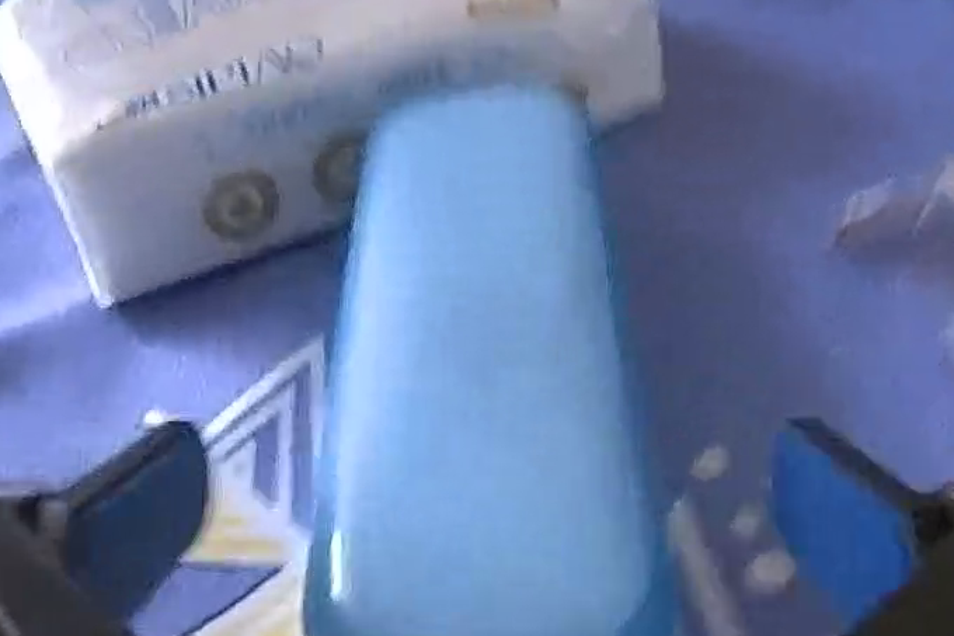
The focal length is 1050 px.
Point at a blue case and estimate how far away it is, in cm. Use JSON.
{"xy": [488, 576], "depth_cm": 11.5}
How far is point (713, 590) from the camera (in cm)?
16.3
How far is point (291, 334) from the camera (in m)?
0.23
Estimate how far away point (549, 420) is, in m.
0.14
